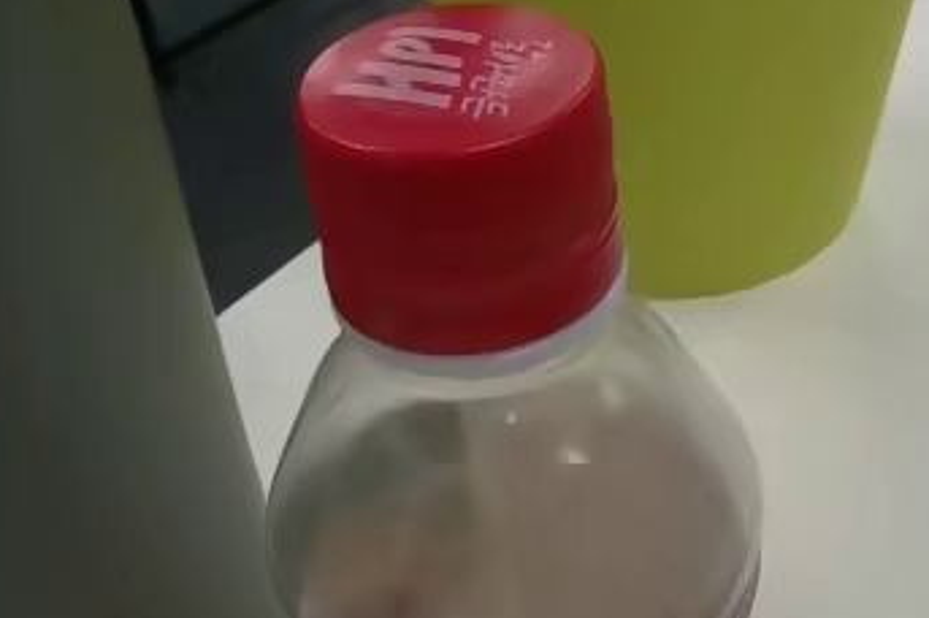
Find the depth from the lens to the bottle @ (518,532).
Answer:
Roughly 5 in
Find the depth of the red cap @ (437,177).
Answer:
Roughly 4 in
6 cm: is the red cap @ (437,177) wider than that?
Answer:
No
